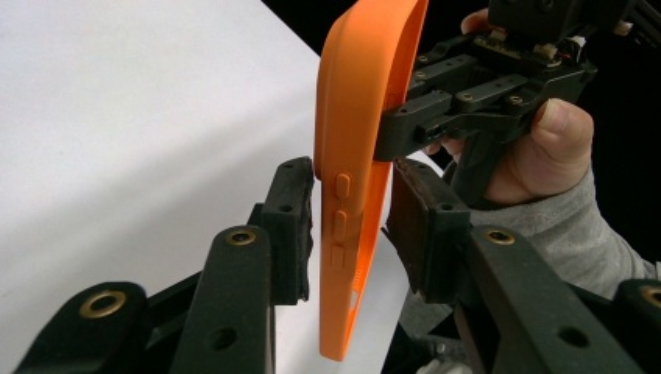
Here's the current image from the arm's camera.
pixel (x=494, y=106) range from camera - 163 millimetres
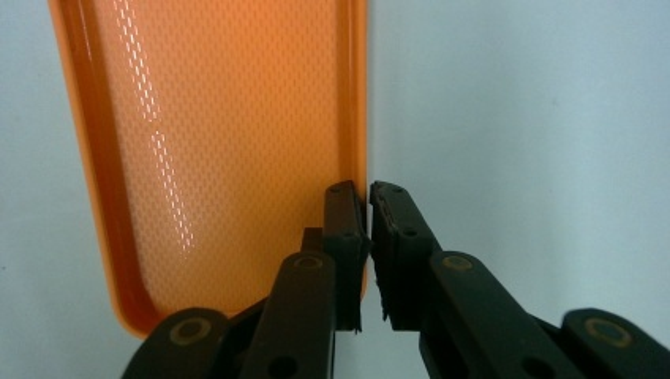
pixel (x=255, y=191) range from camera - 90 millimetres
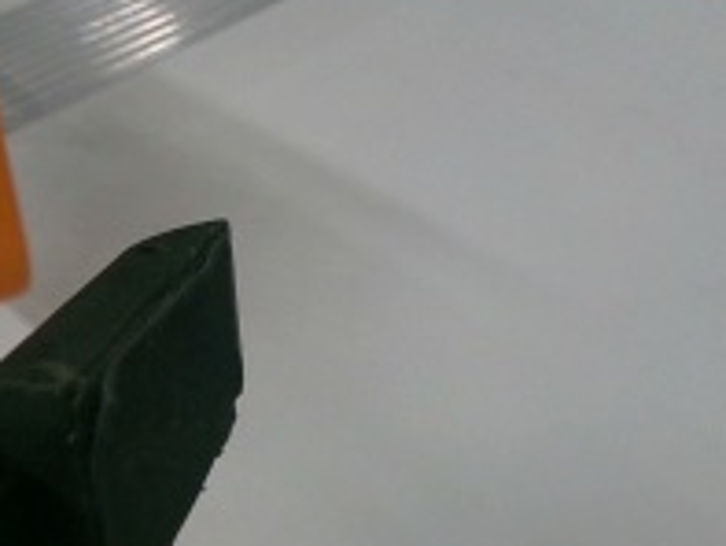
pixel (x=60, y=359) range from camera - 71 millimetres
